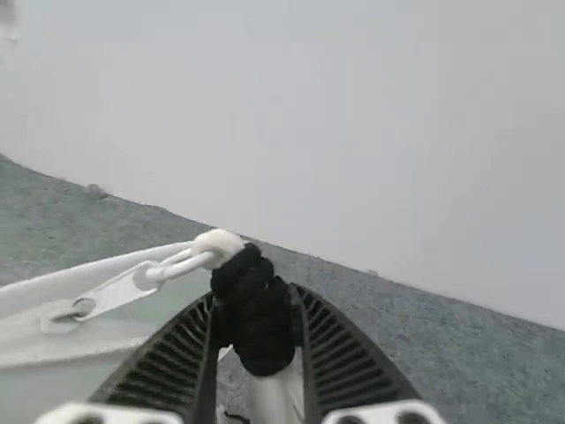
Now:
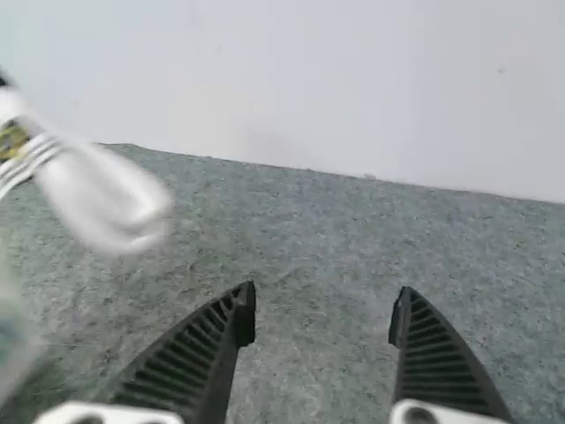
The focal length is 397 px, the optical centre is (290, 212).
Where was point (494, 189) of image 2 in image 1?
[486, 303]
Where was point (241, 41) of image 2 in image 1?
[279, 141]
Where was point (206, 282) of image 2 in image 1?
hidden
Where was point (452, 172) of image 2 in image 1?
[448, 281]
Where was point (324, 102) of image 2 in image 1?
[341, 201]
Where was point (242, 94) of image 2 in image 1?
[270, 183]
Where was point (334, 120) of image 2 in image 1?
[347, 218]
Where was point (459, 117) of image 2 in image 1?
[457, 233]
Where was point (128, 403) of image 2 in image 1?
on the gripper
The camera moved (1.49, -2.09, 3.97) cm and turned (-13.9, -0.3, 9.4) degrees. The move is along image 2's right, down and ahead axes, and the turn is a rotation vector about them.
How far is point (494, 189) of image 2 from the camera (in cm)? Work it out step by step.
In image 1: (486, 303)
Lens distortion: small
Corrected for the turn = (486, 303) rotated by (13.9, 0.3, -9.4) degrees = (490, 173)
Disparity in y = 173 - 189 = -16 px
Pixels from centre = 173 - 212 = -39 px
Depth = (focal length * move down - pixels from centre * move ahead) / disparity = (397 * (-2.09) - (-39) * 3.97) / (-16) = (-829.73 - (-154.83)) / (-16) = -674.9 / (-16) = 42.2 cm
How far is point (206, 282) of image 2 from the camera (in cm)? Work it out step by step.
In image 1: hidden, so can't triangulate
Depth by eye: about 32.4 cm
